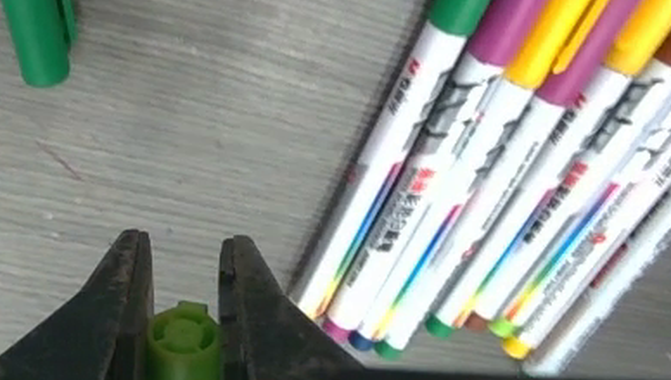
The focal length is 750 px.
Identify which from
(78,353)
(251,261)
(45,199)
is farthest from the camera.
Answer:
(45,199)

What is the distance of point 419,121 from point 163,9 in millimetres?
71

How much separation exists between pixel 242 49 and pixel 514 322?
13.6cm

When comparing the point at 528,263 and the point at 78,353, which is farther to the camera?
the point at 528,263

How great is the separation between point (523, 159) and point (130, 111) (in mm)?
107

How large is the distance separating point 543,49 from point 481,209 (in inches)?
2.01

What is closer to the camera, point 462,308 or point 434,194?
point 434,194

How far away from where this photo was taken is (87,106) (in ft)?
0.57

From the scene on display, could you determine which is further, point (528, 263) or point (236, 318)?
point (528, 263)

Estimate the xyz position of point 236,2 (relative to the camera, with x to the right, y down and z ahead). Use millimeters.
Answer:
(-23, -43, 170)

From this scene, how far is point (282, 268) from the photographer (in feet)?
0.75

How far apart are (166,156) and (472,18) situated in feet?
0.27

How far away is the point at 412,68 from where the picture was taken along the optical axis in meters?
0.19

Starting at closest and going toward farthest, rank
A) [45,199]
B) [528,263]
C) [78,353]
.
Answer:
[78,353]
[45,199]
[528,263]

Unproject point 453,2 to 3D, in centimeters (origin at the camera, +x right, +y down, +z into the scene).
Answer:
(2.6, -4.3, 17.8)

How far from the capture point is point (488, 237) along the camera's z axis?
235mm

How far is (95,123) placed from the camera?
178 millimetres

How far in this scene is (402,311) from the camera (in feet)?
0.79

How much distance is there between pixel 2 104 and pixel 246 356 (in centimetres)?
11.3

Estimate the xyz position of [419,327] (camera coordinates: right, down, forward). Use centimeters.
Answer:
(2.7, 4.6, 26.4)

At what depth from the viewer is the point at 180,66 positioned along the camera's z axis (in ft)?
0.57

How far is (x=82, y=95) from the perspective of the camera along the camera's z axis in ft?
0.56

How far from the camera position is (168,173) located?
194mm
